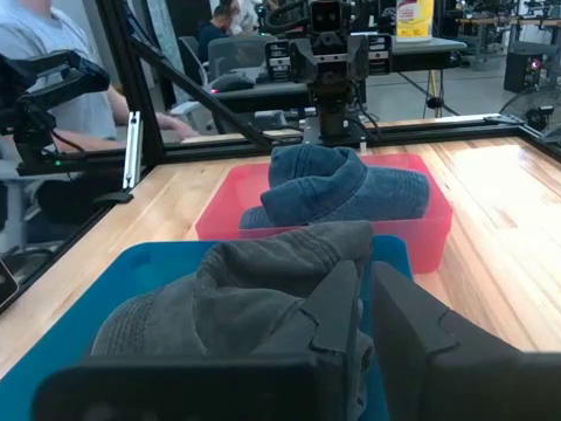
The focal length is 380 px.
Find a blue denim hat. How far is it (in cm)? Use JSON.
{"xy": [325, 186], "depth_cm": 39.0}
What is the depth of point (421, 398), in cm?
6.8
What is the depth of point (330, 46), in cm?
54.8
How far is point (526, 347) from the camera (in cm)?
30.1
